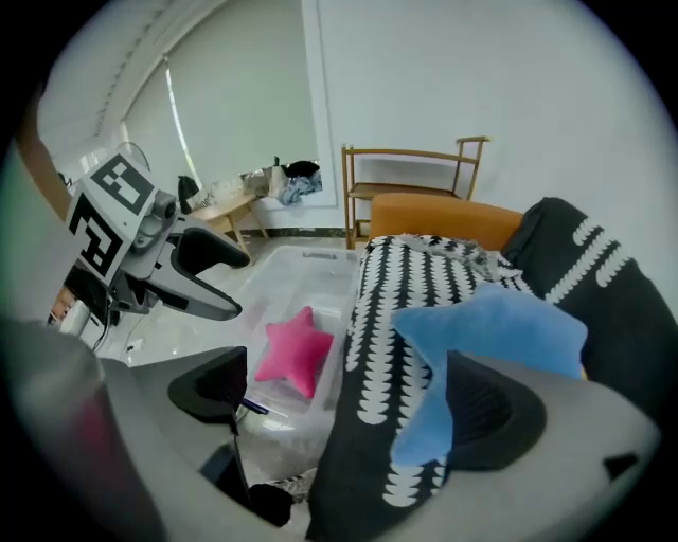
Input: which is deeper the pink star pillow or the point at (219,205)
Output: The point at (219,205) is farther.
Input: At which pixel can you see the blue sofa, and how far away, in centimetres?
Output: This image doesn't seem to have a blue sofa in it.
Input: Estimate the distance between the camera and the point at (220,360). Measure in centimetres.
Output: Estimated at 7.3 centimeters.
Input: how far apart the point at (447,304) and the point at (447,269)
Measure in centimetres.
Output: Somewhere around 14.1 centimeters.
